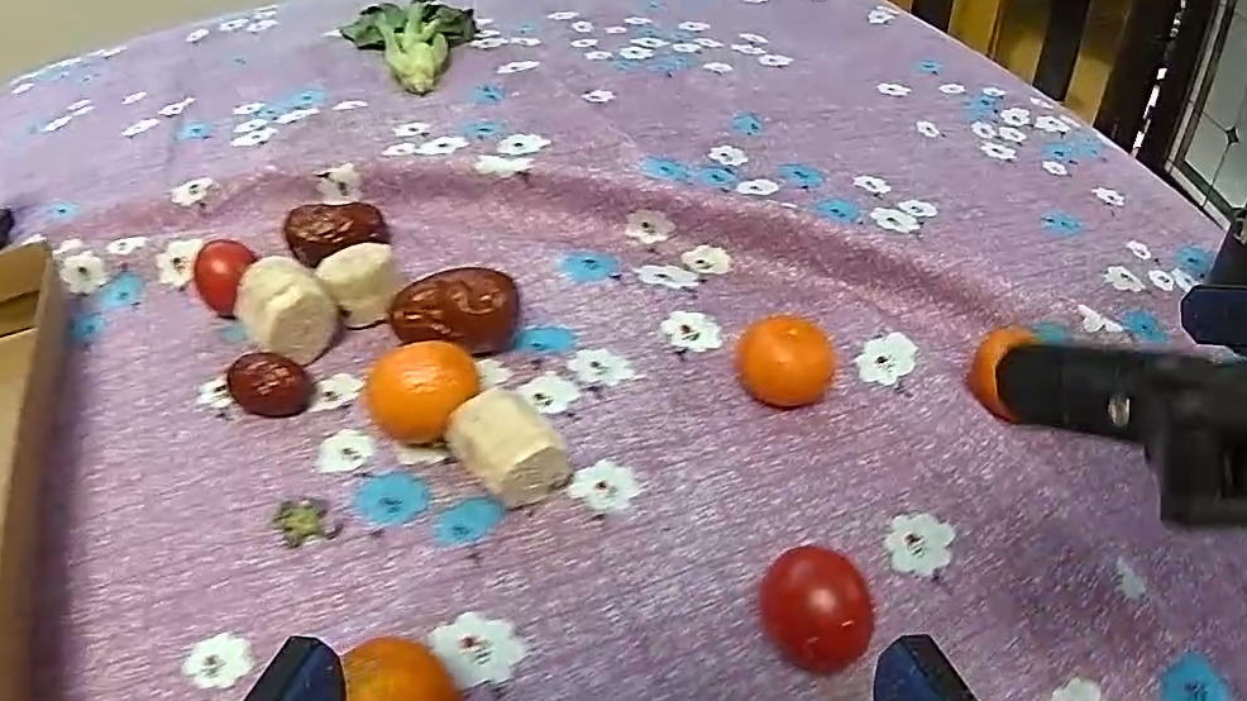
Quick check: width of the red tomato @ (811, 595)?
Options: 28 centimeters | 13 centimeters | 3 centimeters | 6 centimeters
Answer: 3 centimeters
distance from camera to the red tomato @ (811, 595)?
Options: 9 centimeters | 39 centimeters | 19 centimeters
Answer: 19 centimeters
How distant is the green leafy vegetable @ (417, 29) from the red tomato @ (811, 595)?
Options: 96 centimeters | 47 centimeters | 196 centimeters | 23 centimeters
Answer: 47 centimeters
